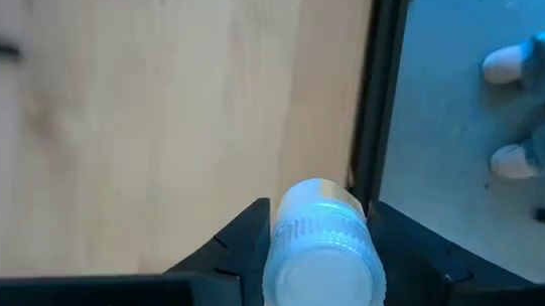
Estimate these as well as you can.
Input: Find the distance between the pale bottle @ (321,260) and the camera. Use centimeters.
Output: 7.6 cm.
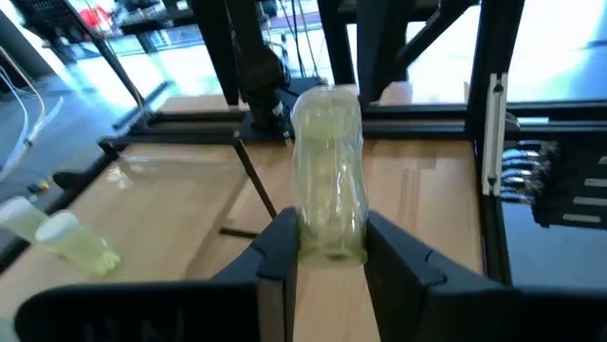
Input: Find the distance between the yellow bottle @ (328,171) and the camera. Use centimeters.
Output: 10.4 cm.
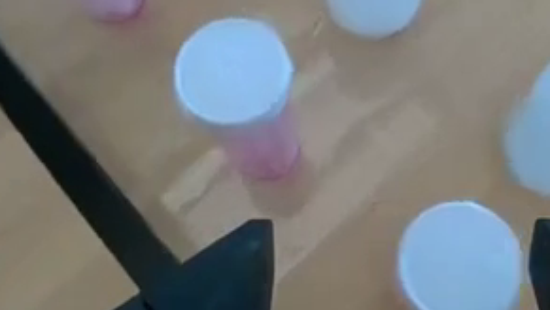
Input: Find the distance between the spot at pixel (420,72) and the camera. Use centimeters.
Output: 20.1 cm.
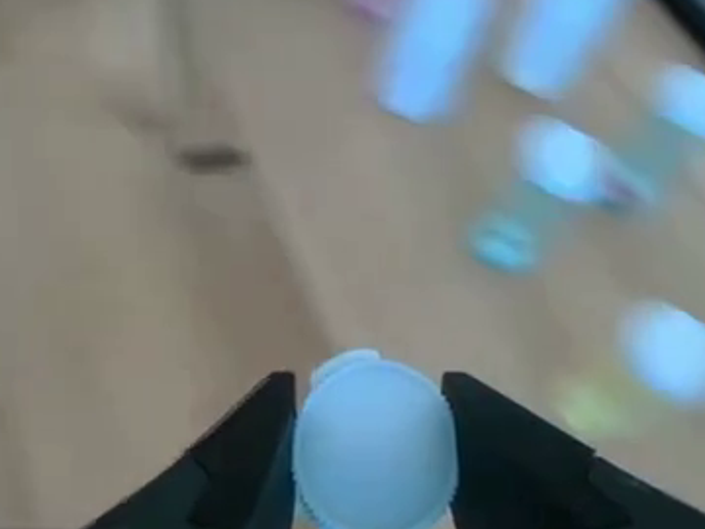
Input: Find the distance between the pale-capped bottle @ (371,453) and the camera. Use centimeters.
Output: 9.3 cm.
